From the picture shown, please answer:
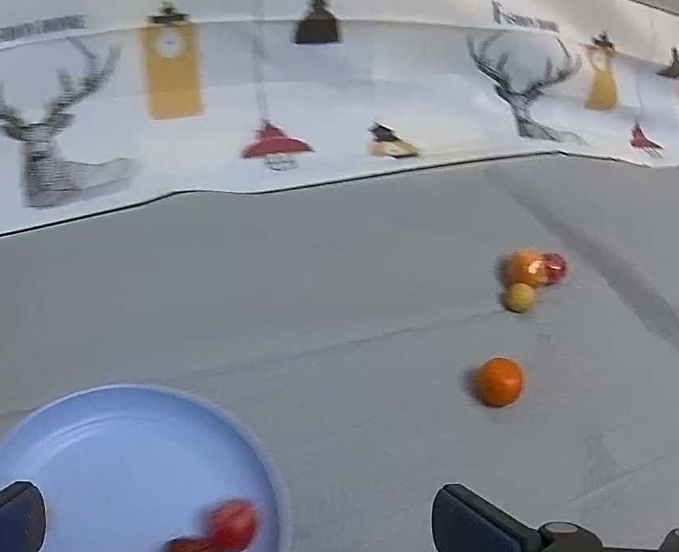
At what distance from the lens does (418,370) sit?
46.8cm

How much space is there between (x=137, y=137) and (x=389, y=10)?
1.068 feet

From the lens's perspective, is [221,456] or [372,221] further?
[372,221]

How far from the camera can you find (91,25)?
1.820 ft

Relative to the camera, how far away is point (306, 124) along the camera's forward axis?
2.207 feet

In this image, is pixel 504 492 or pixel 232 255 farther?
pixel 232 255

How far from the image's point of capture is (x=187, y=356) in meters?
0.44

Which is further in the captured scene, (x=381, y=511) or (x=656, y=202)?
(x=656, y=202)

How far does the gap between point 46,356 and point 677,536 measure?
43.4cm

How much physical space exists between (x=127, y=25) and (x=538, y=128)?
54.1cm

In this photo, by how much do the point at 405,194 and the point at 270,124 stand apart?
0.17 metres

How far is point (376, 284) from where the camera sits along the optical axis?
528 millimetres

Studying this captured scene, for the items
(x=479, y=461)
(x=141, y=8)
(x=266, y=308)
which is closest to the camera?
(x=479, y=461)

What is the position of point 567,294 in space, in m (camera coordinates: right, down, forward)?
(0.227, 0.014, 0.564)

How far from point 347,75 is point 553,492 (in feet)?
1.66

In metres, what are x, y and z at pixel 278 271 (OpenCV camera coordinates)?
(-0.053, -0.004, 0.519)

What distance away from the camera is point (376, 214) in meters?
0.60

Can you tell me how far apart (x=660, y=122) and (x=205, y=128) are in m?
0.74

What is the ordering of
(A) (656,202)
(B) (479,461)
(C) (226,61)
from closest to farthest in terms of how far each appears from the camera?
(B) (479,461)
(C) (226,61)
(A) (656,202)

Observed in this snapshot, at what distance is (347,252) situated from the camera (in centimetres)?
55.1

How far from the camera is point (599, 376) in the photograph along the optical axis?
1.621 ft

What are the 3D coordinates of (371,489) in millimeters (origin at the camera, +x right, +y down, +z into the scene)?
(24, 142, 384)

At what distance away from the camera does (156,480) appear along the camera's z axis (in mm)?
353
